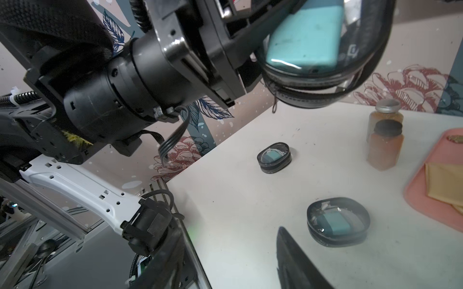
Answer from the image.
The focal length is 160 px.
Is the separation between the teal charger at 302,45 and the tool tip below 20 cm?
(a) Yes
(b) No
a
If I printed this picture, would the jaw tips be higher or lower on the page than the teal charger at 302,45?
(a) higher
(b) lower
b
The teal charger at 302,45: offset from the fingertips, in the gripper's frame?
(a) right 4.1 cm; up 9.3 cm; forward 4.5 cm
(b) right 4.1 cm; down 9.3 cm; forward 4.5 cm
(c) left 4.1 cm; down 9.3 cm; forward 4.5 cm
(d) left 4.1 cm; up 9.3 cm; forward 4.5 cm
a
